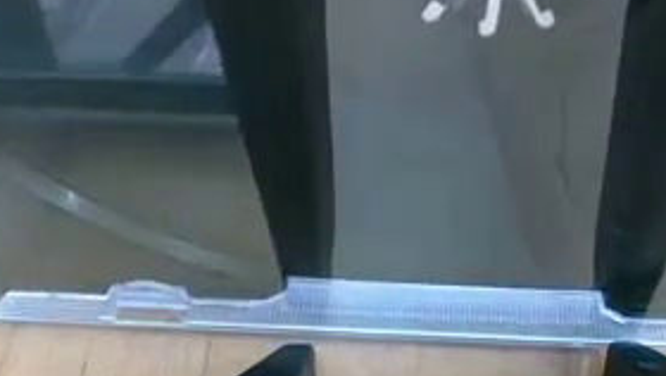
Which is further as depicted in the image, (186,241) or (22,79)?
(186,241)

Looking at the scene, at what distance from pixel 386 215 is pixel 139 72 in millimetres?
33

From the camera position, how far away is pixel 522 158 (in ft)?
0.271

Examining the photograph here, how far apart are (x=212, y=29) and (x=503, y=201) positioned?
0.038 metres

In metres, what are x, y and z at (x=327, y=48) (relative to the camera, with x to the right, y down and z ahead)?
(0.000, -0.013, 0.074)

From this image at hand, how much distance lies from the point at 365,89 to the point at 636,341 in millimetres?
57

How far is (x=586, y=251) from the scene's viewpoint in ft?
0.312

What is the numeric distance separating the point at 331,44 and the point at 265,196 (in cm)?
2.5

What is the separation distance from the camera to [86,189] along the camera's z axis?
0.312 ft

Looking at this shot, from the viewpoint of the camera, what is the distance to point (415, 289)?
4.20 inches

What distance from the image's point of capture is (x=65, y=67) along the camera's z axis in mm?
80

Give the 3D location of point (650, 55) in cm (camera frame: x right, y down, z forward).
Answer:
(2.9, -1.2, 7.0)

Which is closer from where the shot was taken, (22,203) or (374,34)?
(374,34)

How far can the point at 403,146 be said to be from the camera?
8.3 cm

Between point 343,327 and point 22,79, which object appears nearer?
point 22,79

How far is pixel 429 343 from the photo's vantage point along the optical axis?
4.25 inches

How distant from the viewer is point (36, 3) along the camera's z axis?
7.4cm

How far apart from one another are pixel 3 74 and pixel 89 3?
0.015 m

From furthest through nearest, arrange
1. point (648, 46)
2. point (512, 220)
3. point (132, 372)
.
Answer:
1. point (132, 372)
2. point (512, 220)
3. point (648, 46)

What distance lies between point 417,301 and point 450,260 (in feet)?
0.034

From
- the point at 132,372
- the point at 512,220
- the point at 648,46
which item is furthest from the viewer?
the point at 132,372

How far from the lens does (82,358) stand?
11.3cm

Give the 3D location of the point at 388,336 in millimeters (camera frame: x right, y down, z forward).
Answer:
(8, 21, 109)
